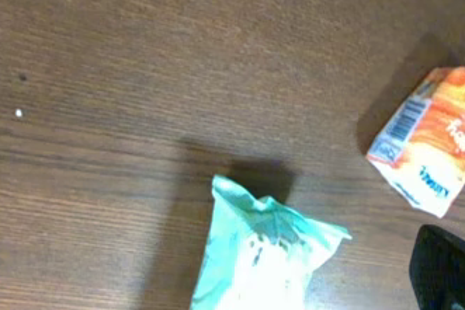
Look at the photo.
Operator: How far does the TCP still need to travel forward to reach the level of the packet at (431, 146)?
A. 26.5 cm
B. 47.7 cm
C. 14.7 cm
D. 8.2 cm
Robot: C. 14.7 cm
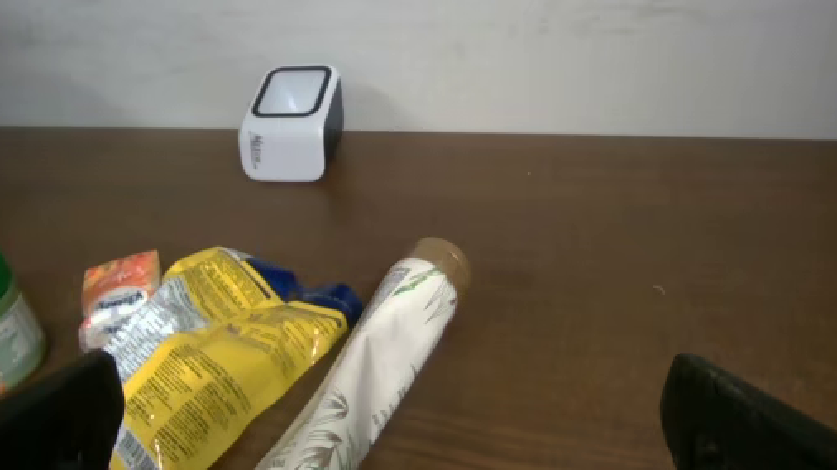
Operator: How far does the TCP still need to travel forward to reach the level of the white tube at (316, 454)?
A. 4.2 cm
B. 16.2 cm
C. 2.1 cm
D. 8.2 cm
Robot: D. 8.2 cm
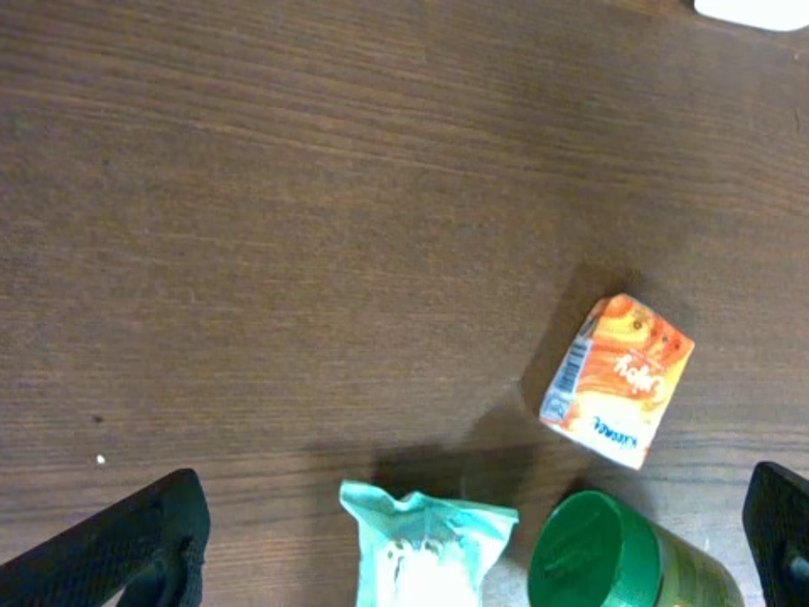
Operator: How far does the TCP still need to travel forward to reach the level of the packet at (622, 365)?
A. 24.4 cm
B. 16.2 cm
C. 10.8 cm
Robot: B. 16.2 cm
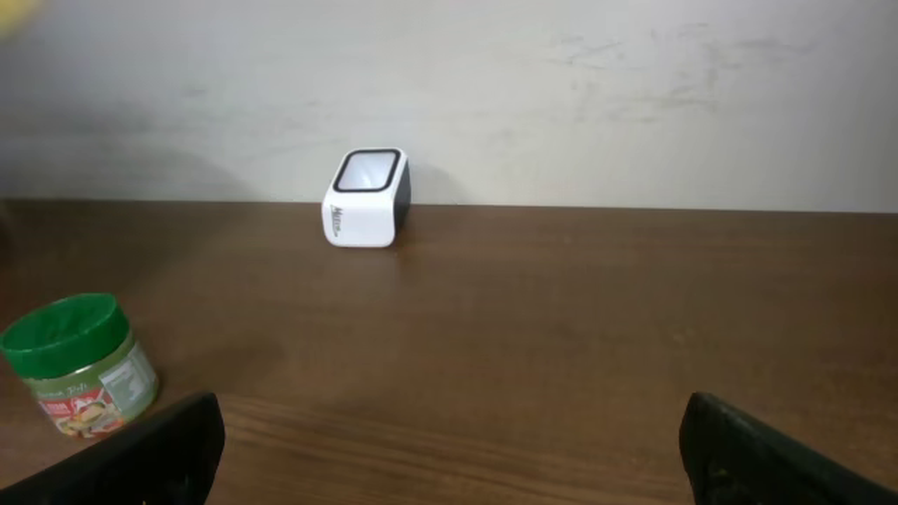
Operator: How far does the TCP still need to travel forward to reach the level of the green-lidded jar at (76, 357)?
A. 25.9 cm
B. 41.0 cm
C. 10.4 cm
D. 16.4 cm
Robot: D. 16.4 cm
